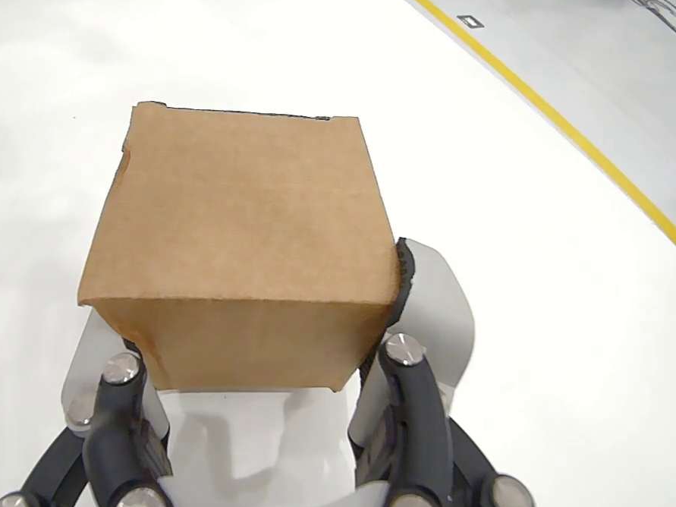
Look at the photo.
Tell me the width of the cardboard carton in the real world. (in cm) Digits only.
8.0
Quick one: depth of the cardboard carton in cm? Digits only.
10.0
